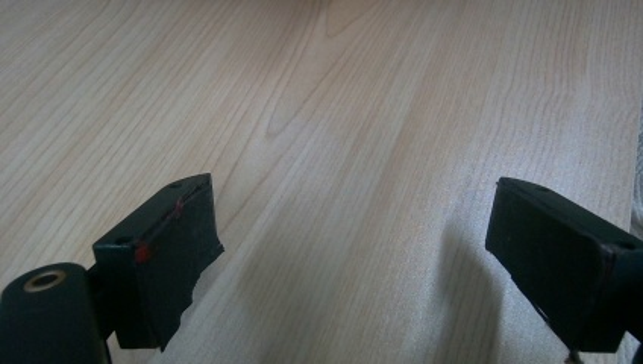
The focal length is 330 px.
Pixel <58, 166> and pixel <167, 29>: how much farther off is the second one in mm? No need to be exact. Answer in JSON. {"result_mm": 31}
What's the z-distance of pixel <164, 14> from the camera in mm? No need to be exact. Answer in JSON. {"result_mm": 174}
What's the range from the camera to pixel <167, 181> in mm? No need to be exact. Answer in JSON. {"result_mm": 129}
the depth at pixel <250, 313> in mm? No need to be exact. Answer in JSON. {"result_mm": 105}
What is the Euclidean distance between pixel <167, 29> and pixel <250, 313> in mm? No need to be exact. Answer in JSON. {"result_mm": 147}
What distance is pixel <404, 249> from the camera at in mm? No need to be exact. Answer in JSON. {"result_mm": 109}
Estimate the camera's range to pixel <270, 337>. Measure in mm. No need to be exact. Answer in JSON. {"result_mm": 101}
